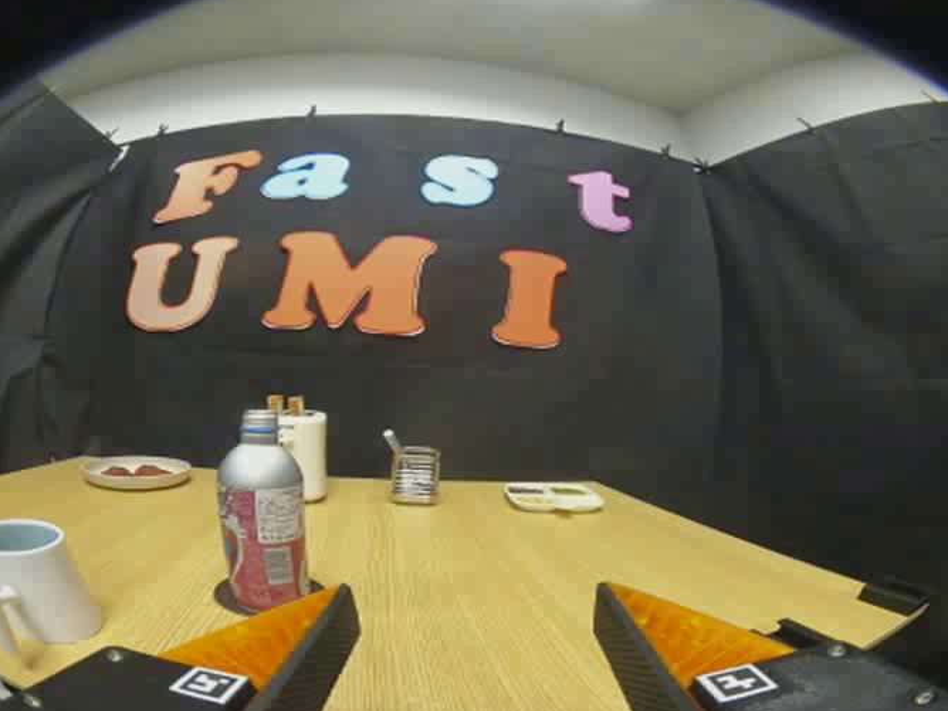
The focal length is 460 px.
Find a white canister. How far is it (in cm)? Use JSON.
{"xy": [305, 449], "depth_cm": 73.6}
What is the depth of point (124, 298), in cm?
84.9
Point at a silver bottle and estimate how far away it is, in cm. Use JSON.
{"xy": [261, 513], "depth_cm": 30.5}
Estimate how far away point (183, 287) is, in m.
0.878
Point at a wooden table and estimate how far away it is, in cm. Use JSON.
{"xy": [453, 612], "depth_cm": 36.0}
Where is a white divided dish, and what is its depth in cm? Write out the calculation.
Pixel: (554, 497)
Edges: (505, 498), (602, 498)
Apparent size = 602 - 505 = 97 px
Actual size ≈ 17.7 cm
Distance from the camera = focal length · actual size / apparent size = 460 · 17.7 / 97 = 83.9 cm
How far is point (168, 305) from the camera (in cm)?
87.3
